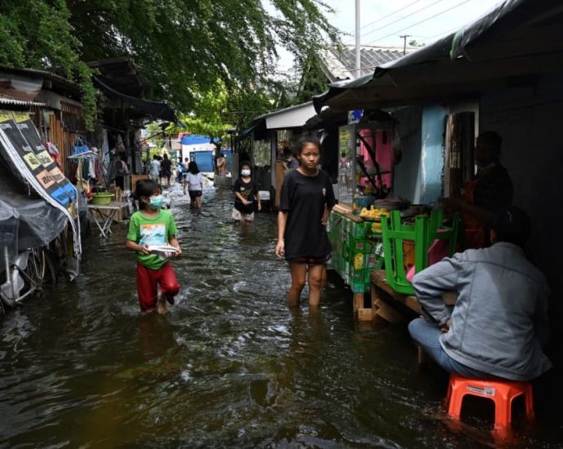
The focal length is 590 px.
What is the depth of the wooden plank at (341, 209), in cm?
769.9
